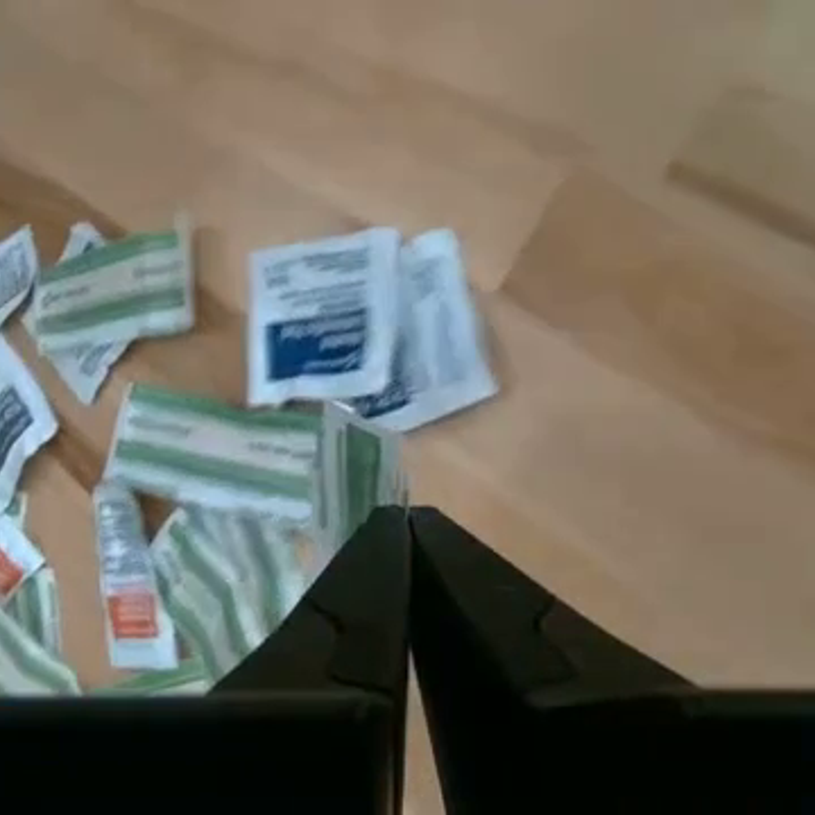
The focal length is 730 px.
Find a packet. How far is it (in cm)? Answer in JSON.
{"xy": [322, 281], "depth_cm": 21.9}
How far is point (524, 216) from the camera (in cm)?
19.4
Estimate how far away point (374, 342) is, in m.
0.209
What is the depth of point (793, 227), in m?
0.166
